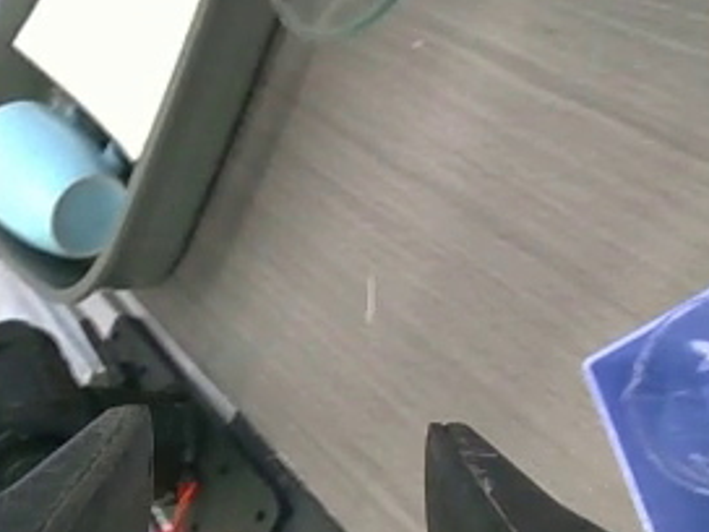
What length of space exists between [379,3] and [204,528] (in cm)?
44.0

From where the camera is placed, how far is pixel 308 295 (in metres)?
0.535

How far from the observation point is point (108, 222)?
0.637 meters

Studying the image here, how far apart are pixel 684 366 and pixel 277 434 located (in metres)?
0.262

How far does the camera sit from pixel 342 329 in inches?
20.23

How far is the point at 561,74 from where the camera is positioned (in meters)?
0.443

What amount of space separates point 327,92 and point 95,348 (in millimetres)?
239

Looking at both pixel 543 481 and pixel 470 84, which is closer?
pixel 543 481

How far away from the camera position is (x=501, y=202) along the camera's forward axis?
0.455m

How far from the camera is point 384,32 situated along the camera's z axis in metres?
0.524

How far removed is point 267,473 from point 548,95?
0.242 m

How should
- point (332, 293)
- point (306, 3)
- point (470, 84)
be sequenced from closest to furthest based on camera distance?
1. point (306, 3)
2. point (470, 84)
3. point (332, 293)

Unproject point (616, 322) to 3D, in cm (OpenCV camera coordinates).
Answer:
(10.3, 2.2, 40.6)

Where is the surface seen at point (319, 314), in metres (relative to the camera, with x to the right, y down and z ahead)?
(-0.019, 0.025, 0.526)

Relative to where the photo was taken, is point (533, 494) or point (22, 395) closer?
point (533, 494)

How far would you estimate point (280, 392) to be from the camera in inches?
21.22

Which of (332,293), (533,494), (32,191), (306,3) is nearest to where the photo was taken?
(533,494)

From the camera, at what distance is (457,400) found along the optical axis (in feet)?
1.494

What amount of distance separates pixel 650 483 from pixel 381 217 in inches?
9.03

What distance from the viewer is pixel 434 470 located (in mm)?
135

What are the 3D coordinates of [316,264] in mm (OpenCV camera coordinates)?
(-20, 0, 534)

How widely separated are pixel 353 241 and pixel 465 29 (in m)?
0.115

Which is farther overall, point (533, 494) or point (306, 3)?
point (306, 3)
